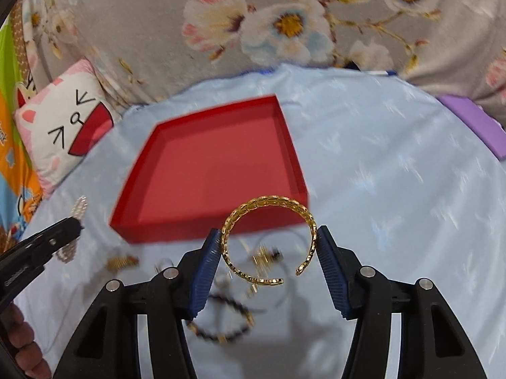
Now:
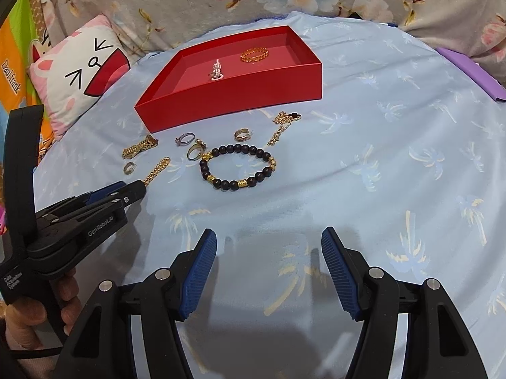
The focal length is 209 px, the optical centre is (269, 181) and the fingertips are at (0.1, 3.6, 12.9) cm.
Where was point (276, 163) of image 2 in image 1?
[254, 318]
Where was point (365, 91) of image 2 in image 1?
[359, 203]
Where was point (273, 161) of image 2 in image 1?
[251, 317]
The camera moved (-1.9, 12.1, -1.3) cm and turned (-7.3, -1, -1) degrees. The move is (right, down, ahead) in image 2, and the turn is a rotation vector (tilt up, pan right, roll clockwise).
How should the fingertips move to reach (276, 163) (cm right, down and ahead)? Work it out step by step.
In image 1: (254, 318)
Lens distortion: too large to triangulate
Depth by eye: about 18.9 cm
Right of the camera = (x - centre x) * depth / focal length = (276 - 269) * 18.9 / 209 = 0.6 cm
Down from the camera = (y - centre y) * depth / focal length = (163 - 181) * 18.9 / 209 = -1.6 cm
From the fingertips = (right, down, depth) - fingertips = (0.6, -1.6, 18.9) - (0.1, 3.6, 12.9) = (0.5, -5.2, 6.0) cm
Would closing now pinch that exact spot? no
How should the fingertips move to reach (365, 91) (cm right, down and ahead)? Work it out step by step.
In image 1: (359, 203)
Lens distortion: too large to triangulate
Depth by eye: about 24.5 cm
Right of the camera: about 13.0 cm
Down from the camera: about -12.3 cm
From the fingertips = (right, down, depth) - fingertips = (13.0, -12.3, 24.5) - (0.1, 3.6, 12.9) = (12.9, -15.9, 11.6) cm
Would closing now pinch that exact spot? no
